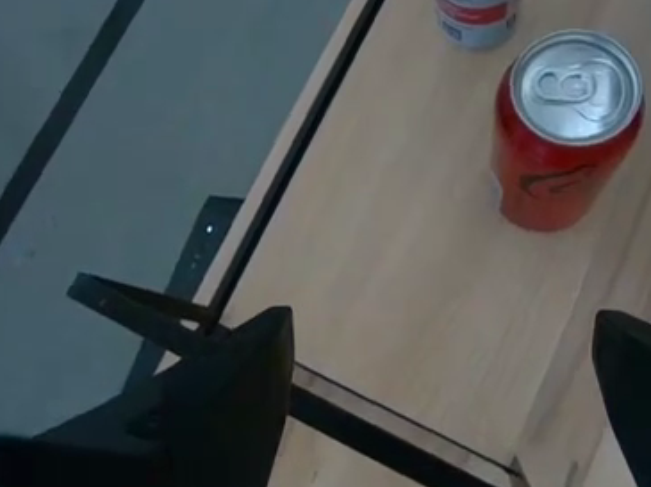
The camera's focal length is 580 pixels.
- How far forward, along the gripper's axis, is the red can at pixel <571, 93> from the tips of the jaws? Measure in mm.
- approximately 147 mm
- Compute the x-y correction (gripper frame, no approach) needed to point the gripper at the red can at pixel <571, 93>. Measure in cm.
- 5.7 cm right / 3.2 cm up
